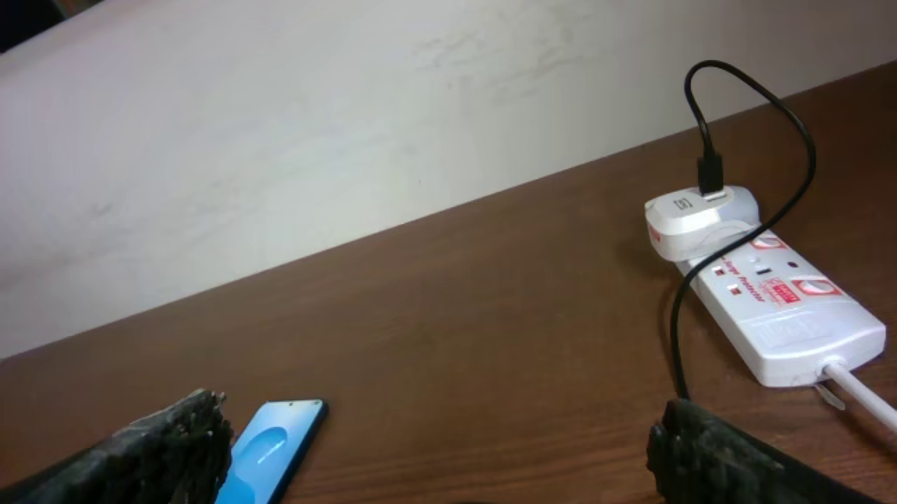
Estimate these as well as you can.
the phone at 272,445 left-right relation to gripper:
left
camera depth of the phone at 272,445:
13.9 inches
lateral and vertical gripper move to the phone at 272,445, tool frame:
left 5.3 inches, down 8.4 inches
